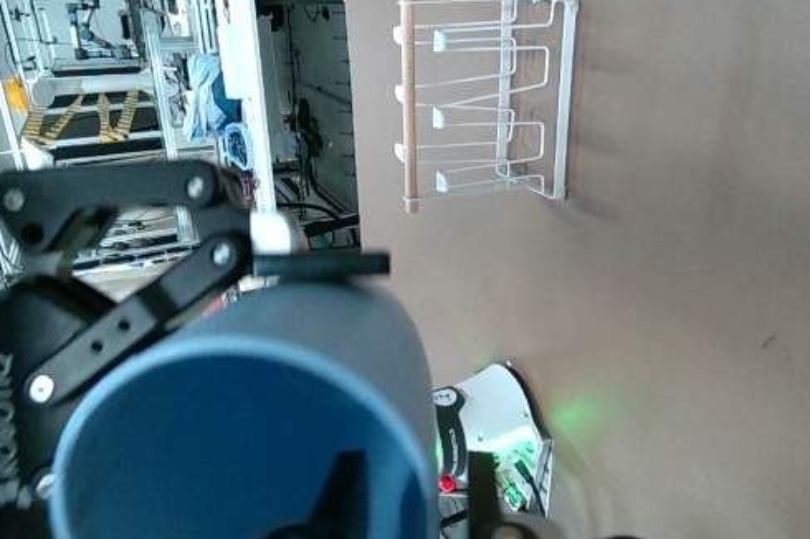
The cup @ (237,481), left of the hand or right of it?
left
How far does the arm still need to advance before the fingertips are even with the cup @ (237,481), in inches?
0.4in
